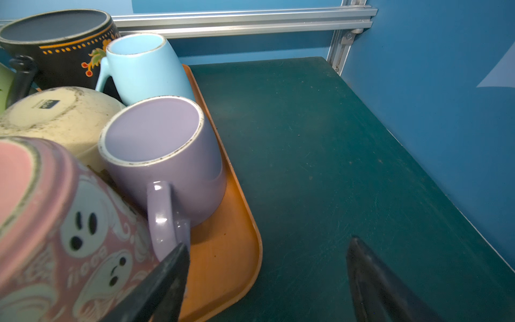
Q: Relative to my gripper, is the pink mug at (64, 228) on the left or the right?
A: That's left.
